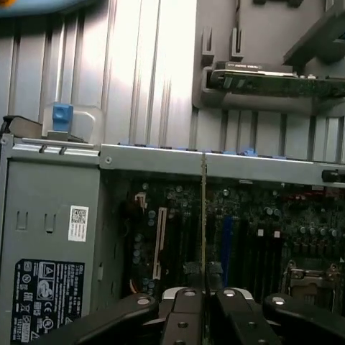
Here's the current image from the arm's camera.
Is it the case that the point at x=186, y=96 lies farther from the camera than the point at x=107, y=276? yep
Straight-line distance, the point at x=186, y=96 to the point at x=138, y=100? Answer in a sentence. The 3D distance between the point at x=186, y=96 and the point at x=138, y=100 comes to 6.2 cm.
What's the camera's distance to the point at x=173, y=101? Answer in a sentence. The distance between the lens and the point at x=173, y=101 is 37.1 cm.
what is distance of the point at x=259, y=45 to the camera
Tell me briefly. The camera depth at the point at x=259, y=45 is 36.3 cm.
Let me know whether the point at x=321, y=233 is farther from the camera than 40 cm. nope
Between the point at x=173, y=101 and the point at x=107, y=276, what's the distance? Answer in a sentence. Measured point to point, the point at x=173, y=101 and the point at x=107, y=276 are 22.5 cm apart.
For this image, is the point at x=278, y=30 less than 27 cm away from the camera? nope
